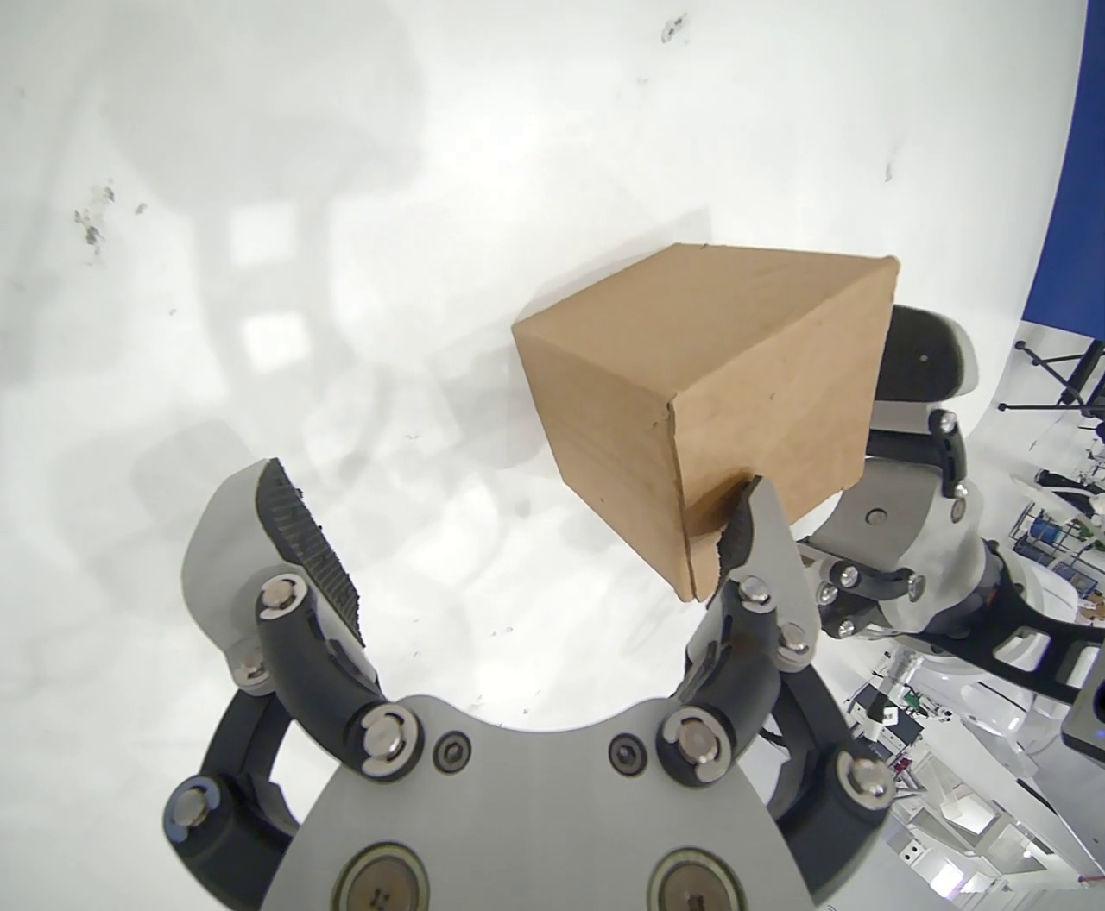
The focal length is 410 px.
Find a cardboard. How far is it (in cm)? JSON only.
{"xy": [696, 371], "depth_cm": 9.1}
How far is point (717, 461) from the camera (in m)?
0.103
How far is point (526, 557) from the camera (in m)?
0.207
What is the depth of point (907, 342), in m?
0.144
